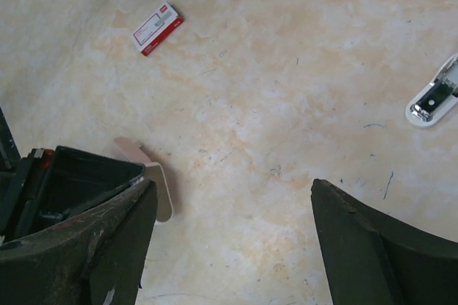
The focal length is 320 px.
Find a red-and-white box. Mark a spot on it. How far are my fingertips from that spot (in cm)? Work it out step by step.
Where the fingertips would meet: at (236, 185), depth ≈ 14.9 cm
Red-and-white box: at (166, 19), depth ≈ 40.0 cm
Ahead = object depth − fingertip depth = 40.0 − 14.9 = 25.1 cm
Right of the fingertips ≈ -9.5 cm
Down from the fingertips ≈ -17.7 cm
Distance = √(ahead² + right² + down²) = √(25.1² + (-9.5)² + (-17.7)²) = 32.1 cm
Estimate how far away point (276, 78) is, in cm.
33.6
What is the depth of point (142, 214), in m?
0.125
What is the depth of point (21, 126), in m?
0.474
